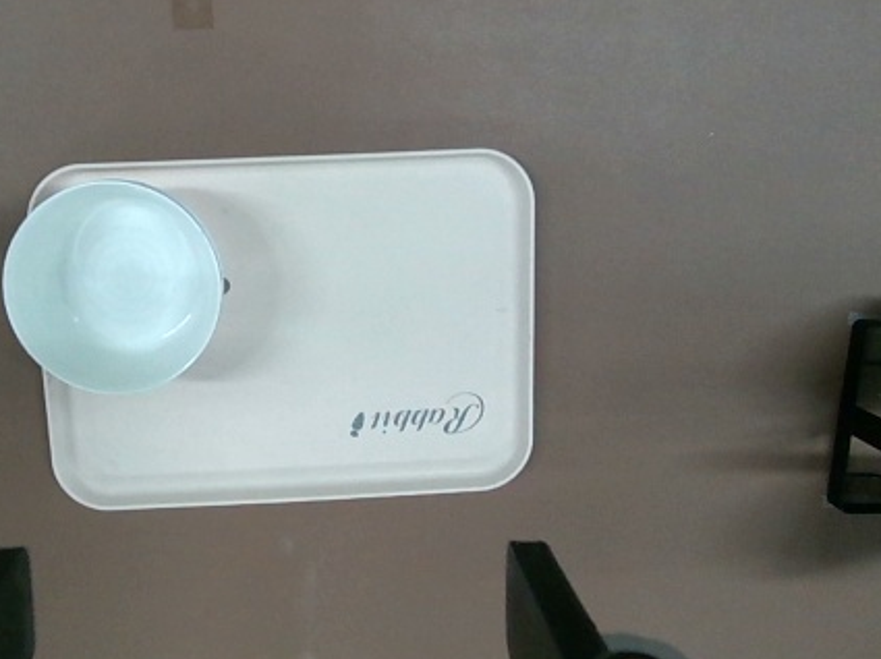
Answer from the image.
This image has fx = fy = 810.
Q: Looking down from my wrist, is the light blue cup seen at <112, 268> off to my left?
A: yes
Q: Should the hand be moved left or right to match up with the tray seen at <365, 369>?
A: I'm going with right.
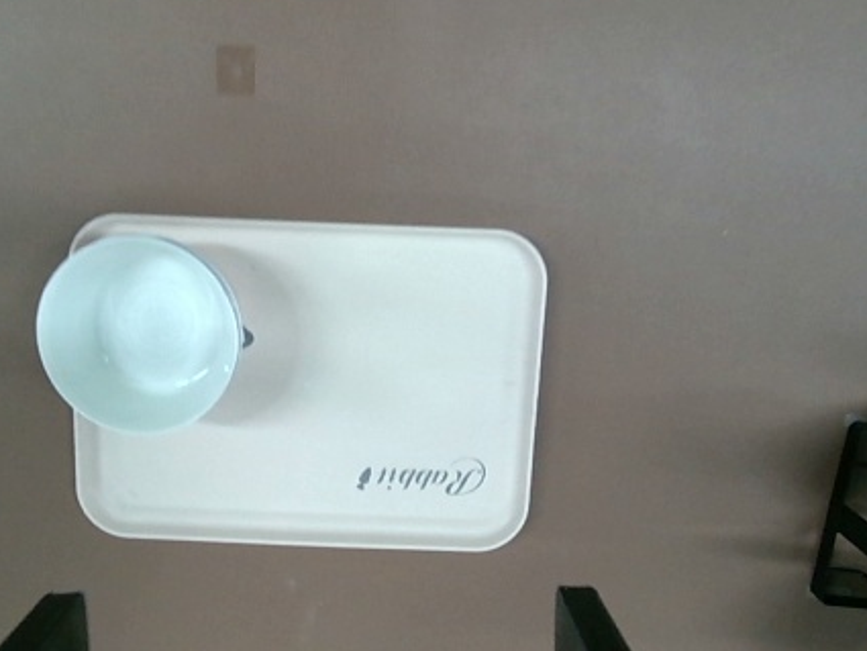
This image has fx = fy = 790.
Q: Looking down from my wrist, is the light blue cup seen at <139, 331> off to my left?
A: yes
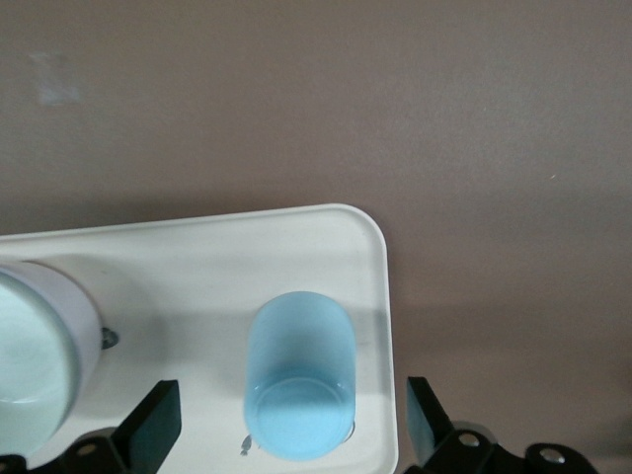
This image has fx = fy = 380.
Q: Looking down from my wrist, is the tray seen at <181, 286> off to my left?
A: yes
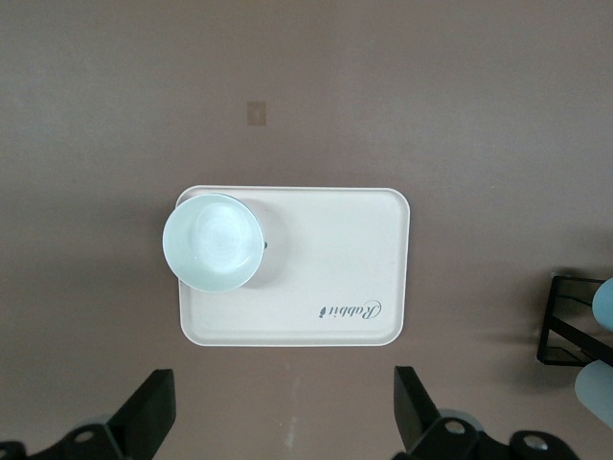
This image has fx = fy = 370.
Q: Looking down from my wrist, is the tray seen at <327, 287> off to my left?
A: no
